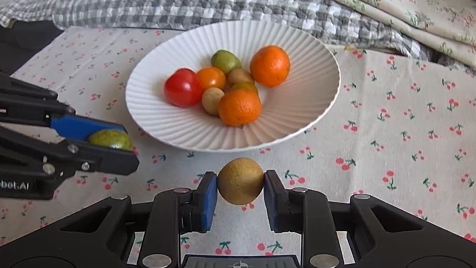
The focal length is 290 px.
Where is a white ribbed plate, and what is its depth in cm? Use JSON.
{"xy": [301, 88], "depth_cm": 27.9}
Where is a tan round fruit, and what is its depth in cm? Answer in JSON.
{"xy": [240, 181], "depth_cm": 13.1}
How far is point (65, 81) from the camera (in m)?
0.38
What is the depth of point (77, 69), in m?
0.40
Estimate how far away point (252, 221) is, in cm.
20.2
